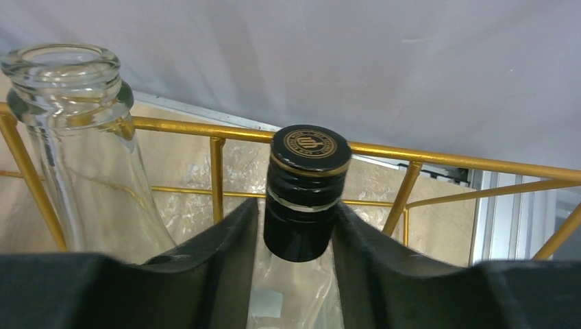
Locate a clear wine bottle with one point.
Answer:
(306, 192)

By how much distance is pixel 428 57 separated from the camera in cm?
19.3

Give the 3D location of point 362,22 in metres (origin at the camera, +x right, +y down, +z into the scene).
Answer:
(0.040, -0.088, 0.179)

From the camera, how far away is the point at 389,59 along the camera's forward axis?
205 mm

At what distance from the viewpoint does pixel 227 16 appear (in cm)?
20.5

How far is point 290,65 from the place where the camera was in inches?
9.51

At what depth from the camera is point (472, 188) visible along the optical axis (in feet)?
1.12

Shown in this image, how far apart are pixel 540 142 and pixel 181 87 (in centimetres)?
35.8

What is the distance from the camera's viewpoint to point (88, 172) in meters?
0.10

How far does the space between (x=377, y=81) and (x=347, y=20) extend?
66 mm

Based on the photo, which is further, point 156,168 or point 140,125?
point 156,168

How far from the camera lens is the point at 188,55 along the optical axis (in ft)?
0.87

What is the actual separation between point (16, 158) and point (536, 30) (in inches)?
10.13

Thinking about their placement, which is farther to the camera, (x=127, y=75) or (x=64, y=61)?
(x=127, y=75)

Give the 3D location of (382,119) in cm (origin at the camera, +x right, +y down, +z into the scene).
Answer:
(8.5, -4.8, 29.2)

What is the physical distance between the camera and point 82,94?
8.8 cm

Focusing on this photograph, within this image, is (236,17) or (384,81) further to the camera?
(384,81)

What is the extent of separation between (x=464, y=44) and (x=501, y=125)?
0.11 metres
